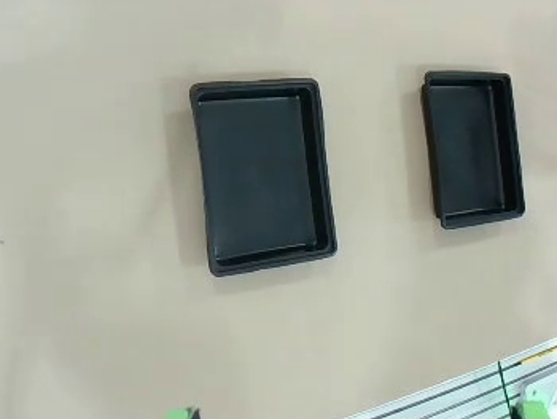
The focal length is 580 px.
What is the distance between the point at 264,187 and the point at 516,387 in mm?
615

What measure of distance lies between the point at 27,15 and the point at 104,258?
260mm

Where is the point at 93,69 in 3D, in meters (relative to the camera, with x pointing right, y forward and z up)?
(-0.189, 0.549, 0.141)

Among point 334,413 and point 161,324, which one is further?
point 334,413

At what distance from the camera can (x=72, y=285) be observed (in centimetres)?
54.5

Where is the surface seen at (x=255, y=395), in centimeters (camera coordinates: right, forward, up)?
(-2.9, 60.9, -20.4)

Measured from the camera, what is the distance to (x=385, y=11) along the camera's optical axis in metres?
0.659

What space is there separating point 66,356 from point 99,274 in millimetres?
90

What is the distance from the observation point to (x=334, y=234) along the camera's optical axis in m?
0.615

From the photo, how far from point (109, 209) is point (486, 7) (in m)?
0.546

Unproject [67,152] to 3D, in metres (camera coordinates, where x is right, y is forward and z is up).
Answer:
(-0.210, 0.543, 0.058)

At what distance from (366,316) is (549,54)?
46.8cm

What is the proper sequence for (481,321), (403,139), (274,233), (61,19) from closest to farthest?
1. (61,19)
2. (274,233)
3. (403,139)
4. (481,321)

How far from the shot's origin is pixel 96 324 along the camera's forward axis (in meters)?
0.553

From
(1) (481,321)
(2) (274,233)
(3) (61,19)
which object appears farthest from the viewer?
(1) (481,321)

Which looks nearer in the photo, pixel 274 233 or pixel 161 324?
pixel 161 324

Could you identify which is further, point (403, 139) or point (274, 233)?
point (403, 139)

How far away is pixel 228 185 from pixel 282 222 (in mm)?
71

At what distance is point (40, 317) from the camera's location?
53.4 cm

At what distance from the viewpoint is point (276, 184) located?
2.011 feet

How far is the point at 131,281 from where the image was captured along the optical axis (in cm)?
56.5

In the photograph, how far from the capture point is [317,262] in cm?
63.3

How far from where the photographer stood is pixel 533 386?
0.913 m
